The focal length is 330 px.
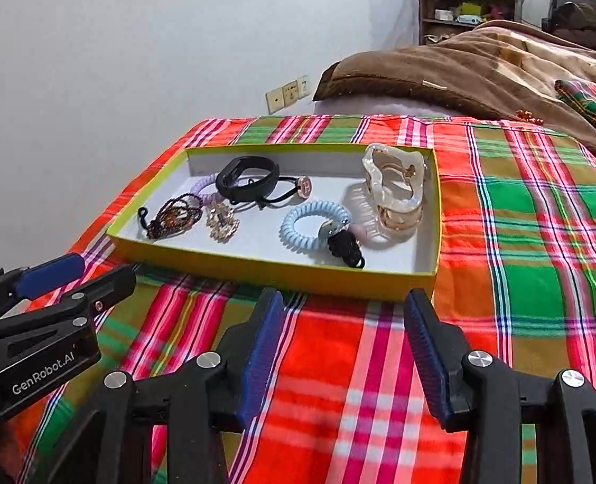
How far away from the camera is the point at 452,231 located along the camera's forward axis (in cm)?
24.0

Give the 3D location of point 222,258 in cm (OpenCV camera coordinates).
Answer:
(-5.2, 1.2, 22.1)

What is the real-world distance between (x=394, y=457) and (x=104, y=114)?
3.203ft

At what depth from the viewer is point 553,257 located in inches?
7.59

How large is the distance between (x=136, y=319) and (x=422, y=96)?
476mm

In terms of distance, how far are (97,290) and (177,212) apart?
178mm

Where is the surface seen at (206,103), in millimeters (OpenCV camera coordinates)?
(-320, -456, 993)

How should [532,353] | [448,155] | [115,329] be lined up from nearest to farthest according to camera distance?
[532,353] < [115,329] < [448,155]

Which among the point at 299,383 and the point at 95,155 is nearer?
the point at 299,383

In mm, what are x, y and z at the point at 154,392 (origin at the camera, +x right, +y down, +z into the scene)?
(-39, 40, 74)

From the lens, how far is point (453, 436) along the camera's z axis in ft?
0.446

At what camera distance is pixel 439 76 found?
1.540 feet

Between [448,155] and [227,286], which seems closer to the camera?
[227,286]

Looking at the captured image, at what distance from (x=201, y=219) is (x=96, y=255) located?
0.126 metres

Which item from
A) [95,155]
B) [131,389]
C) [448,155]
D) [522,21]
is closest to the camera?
[131,389]

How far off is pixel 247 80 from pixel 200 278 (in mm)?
1031

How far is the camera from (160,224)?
29.5 centimetres

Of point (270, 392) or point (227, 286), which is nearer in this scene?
point (270, 392)

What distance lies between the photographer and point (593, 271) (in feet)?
0.563

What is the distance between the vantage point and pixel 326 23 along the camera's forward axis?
122.9cm

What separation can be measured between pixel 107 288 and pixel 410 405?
17.5 centimetres

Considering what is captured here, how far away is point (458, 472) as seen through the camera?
0.121 meters

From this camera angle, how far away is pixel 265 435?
15.9 centimetres
